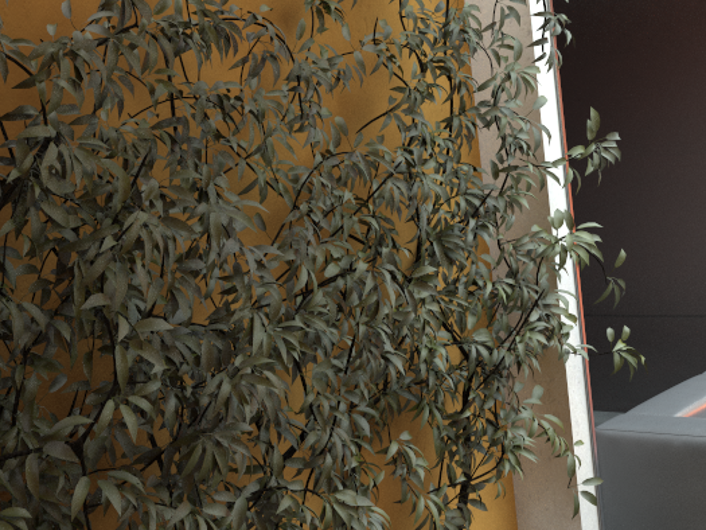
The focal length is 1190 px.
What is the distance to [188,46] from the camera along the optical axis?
8.61 ft

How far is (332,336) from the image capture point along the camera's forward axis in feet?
9.72

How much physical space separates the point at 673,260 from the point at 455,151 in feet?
12.7

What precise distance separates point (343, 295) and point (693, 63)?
4273 mm

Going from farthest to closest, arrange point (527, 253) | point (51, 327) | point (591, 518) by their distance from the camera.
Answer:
1. point (591, 518)
2. point (527, 253)
3. point (51, 327)

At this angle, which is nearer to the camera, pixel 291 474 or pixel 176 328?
pixel 176 328

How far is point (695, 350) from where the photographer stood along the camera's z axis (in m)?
7.10

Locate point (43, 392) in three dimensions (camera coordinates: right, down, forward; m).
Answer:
(-0.69, 0.28, 2.67)

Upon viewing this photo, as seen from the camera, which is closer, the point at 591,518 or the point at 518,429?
the point at 518,429

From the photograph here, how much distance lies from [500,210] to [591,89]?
3934 millimetres

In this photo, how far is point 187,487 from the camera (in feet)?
7.84

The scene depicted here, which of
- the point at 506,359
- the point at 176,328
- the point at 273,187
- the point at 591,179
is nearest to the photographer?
the point at 176,328

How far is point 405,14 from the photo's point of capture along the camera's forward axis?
3556 millimetres

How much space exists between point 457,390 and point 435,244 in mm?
711

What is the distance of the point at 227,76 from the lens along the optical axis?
314 cm

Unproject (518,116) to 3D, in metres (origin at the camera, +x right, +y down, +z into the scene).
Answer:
(0.50, -0.45, 3.59)

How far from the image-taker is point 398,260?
339 cm

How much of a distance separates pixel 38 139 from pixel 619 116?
17.7 ft

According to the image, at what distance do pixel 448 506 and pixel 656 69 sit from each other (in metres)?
4.20

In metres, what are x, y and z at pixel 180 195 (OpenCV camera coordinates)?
(-0.36, -0.15, 2.51)

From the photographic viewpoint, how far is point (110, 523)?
282 centimetres

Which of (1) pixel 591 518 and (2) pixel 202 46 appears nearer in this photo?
(2) pixel 202 46

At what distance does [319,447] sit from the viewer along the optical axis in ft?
9.24
